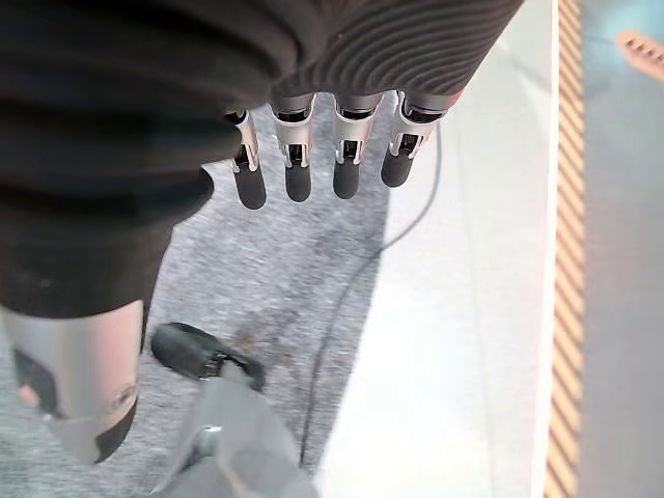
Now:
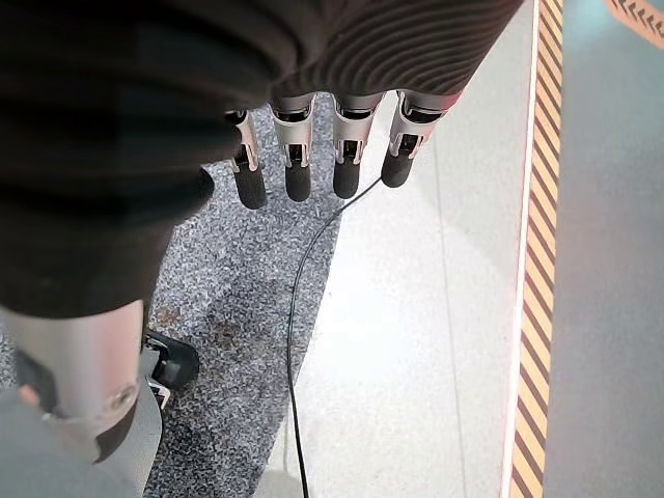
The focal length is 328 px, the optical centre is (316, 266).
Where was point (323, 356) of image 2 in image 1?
[366, 377]
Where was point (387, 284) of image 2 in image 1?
[422, 314]
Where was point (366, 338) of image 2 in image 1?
[404, 362]
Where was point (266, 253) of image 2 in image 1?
[318, 286]
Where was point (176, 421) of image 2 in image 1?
hidden
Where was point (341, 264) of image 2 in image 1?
[382, 295]
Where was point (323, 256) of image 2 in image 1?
[366, 289]
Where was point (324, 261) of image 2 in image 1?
[367, 294]
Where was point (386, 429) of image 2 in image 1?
[423, 446]
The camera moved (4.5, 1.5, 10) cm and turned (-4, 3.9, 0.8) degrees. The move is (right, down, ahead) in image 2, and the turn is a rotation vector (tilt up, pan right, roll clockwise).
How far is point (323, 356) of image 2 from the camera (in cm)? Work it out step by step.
Match in image 1: (366, 377)
Lens distortion: small
Without the rotation = (366, 377) rotated by (4, -3.9, -0.8) degrees = (344, 351)
Parallax in x = 344 − 323 = 21 px
Pixels from centre = 344 − 316 = 28 px
Depth = (focal length × move right − pixels from centre × move ahead) ÷ parallax = (328 × 4.5 − 28 × 10) ÷ 21 = (1476 − 280) ÷ 21 = 1196 ÷ 21 = 57.0 cm
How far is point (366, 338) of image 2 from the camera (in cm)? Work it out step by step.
Match in image 1: (404, 362)
Lens distortion: small
Without the rotation = (404, 362) rotated by (4, -3.9, -0.8) degrees = (380, 335)
Parallax in x = 380 − 366 = 14 px
Pixels from centre = 380 − 316 = 64 px
Depth = (focal length × move right − pixels from centre × move ahead) ÷ parallax = (328 × 4.5 − 64 × 10) ÷ 14 = (1476 − 640) ÷ 14 = 836 ÷ 14 = 59.7 cm
